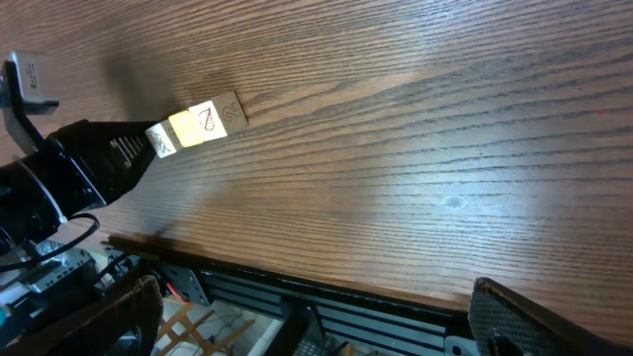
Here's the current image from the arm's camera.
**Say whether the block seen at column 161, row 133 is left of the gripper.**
yes

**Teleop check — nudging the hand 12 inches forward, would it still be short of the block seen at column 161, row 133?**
no

